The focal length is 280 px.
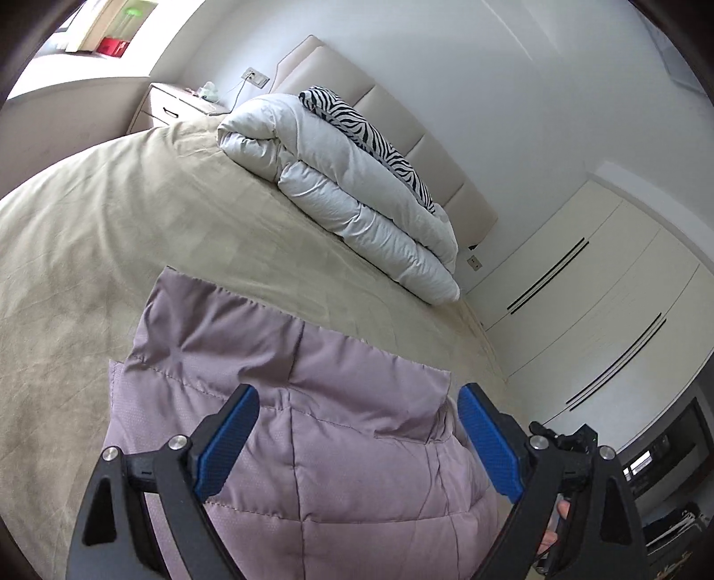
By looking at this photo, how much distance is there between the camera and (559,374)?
1.486 meters

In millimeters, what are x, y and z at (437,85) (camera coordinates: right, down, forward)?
(512, -1410, 1250)

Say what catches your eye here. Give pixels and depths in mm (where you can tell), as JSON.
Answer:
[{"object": "nightstand", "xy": [170, 103]}, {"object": "padded headboard", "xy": [402, 116], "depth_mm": 1325}, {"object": "mauve quilted puffer jacket", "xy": [313, 402]}, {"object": "folded white duvet", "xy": [357, 188], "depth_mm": 733}, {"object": "beige bed", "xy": [112, 232]}, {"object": "zebra-print pillow", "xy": [371, 134], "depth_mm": 694}]

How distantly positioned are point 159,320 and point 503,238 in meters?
2.458

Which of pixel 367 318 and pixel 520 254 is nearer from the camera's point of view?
pixel 367 318

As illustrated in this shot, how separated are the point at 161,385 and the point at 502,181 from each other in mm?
2253

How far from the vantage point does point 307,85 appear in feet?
3.643

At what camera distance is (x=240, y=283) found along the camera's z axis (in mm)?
367

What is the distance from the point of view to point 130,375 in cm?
12.7

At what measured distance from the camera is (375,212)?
793 mm

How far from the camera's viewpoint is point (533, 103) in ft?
4.181

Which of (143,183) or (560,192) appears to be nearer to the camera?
(143,183)

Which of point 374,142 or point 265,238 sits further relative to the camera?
point 374,142

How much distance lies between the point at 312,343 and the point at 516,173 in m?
2.211

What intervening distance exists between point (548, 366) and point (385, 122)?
1951 mm

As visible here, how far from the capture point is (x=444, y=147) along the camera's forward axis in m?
1.539

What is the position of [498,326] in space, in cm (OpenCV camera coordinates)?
(119.0, 16.1, 208.8)

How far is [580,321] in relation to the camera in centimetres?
148.4
